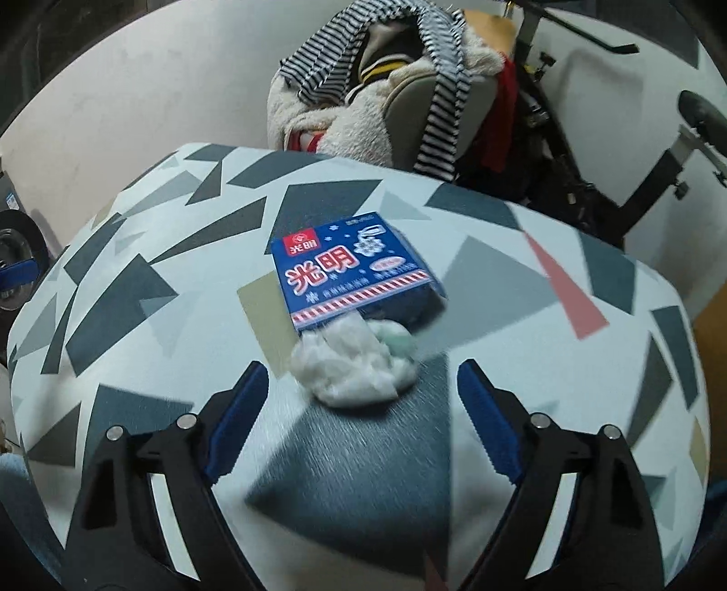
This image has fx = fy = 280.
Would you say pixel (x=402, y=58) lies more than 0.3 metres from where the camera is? yep
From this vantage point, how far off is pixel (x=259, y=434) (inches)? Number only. 5.5
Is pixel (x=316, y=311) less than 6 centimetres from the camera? nope
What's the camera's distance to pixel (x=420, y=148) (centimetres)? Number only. 46.6
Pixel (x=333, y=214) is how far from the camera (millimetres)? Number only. 271
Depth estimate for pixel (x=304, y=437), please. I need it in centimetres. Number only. 14.1
